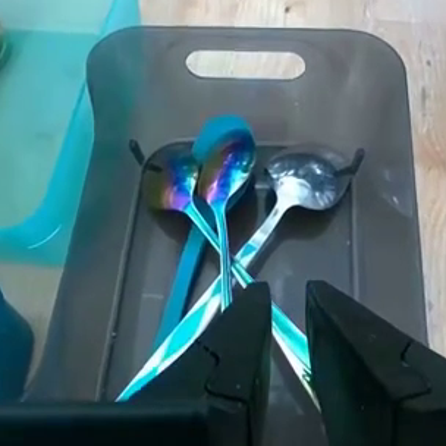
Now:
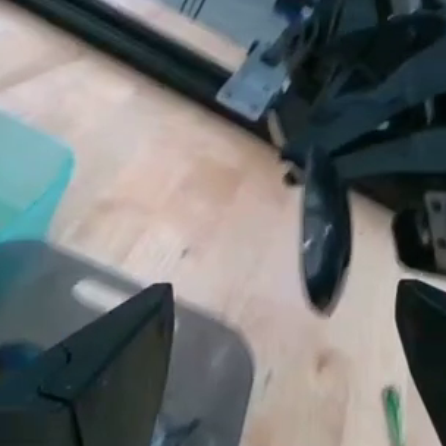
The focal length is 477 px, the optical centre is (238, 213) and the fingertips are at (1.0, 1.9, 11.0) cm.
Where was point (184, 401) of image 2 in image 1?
[336, 136]
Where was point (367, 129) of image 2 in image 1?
out of view
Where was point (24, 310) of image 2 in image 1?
[154, 109]
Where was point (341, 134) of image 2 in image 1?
out of view
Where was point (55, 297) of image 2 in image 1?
[174, 80]
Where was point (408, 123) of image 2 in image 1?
out of view
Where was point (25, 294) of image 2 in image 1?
[146, 91]
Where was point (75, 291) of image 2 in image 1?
[190, 63]
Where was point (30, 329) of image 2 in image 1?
[171, 126]
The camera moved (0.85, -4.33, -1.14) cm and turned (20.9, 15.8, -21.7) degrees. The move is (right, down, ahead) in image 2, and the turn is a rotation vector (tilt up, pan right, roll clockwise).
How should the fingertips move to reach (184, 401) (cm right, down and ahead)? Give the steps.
In image 1: (336, 136)
Lens distortion: small
Corrected for the turn = (336, 136) rotated by (-20.9, -15.8, 21.7) degrees = (193, 326)
Parallax in y = 326 − 401 = -75 px
Pixels from centre = 326 − 213 = 113 px
Depth = (focal length × move down − pixels from centre × move ahead) / parallax = (477 × (-4.33) − 113 × (-1.14)) / (-75) = (-2065.41 − (-128.82)) / (-75) = -1936.59 / (-75) = 25.8 cm
Right of the camera = (x − centre x) × depth / focal length = (184 − 238) × 25.8 / 477 = -2.9 cm
Down from the camera = (y − centre y) × depth / focal length = (401 − 213) × 25.8 / 477 = 10.2 cm
Offset = (right, down, depth) − fingertips = (-2.9, 10.2, 25.8) − (1.0, 1.9, 11.0) = (-3.9, 8.3, 14.8) cm
Between the fingers? no
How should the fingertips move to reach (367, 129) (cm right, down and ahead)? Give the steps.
In image 1: out of view, so can't triangulate
Depth by eye ≈ 17.4 cm
Right of the camera = (x − centre x) × depth / focal length = (367 − 238) × 17.4 / 477 = 4.7 cm
Down from the camera = (y − centre y) × depth / focal length = (129 − 213) × 17.4 / 477 = -3.1 cm
Offset = (right, down, depth) − fingertips = (4.7, -3.1, 17.4) − (1.0, 1.9, 11.0) = (3.7, -5.0, 6.4) cm
Between the fingers? no
